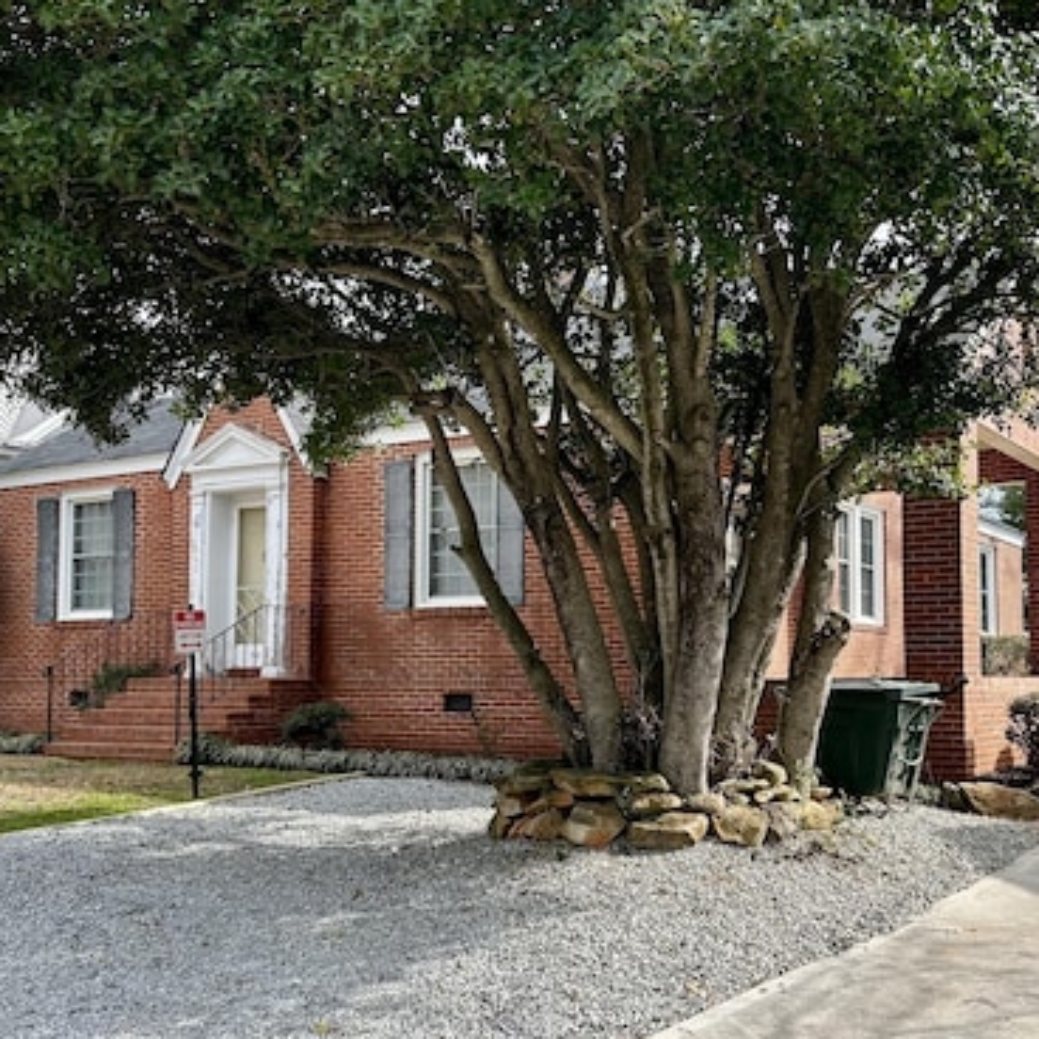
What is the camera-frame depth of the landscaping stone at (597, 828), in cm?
692.6
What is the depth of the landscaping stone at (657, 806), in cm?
689.8
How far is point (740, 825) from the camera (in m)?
7.02
